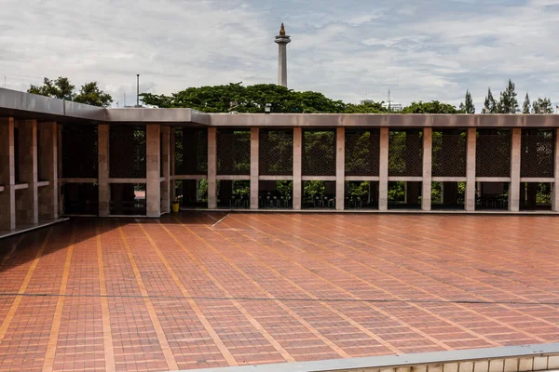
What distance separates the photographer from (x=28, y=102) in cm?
2155

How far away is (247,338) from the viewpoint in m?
11.1

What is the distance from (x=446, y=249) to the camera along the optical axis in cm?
2136

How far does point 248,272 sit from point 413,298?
4916 mm

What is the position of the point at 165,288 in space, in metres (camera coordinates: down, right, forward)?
(2.57, -2.85, 14.90)

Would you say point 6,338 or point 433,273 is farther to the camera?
point 433,273

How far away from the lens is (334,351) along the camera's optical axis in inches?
407

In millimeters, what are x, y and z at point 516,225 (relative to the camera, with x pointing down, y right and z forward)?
(1914, 11463, 28859)

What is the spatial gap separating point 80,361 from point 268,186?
2661 centimetres

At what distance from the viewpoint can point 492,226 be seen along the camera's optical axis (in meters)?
28.3

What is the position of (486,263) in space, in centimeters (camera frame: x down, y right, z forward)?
(244, 649, 1869)

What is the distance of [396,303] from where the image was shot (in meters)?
13.6

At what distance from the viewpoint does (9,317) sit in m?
12.2

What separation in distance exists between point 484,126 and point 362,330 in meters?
24.1

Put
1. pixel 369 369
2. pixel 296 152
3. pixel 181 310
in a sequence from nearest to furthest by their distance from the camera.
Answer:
pixel 369 369, pixel 181 310, pixel 296 152

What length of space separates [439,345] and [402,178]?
24.1 metres

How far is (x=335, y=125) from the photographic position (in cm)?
3331

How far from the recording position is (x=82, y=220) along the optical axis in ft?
95.5

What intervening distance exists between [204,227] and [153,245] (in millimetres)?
5670

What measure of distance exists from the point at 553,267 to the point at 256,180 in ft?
63.0

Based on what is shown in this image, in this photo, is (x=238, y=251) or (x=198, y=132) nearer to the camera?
(x=238, y=251)

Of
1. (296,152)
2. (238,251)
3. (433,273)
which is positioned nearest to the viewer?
(433,273)

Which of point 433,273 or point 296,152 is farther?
point 296,152
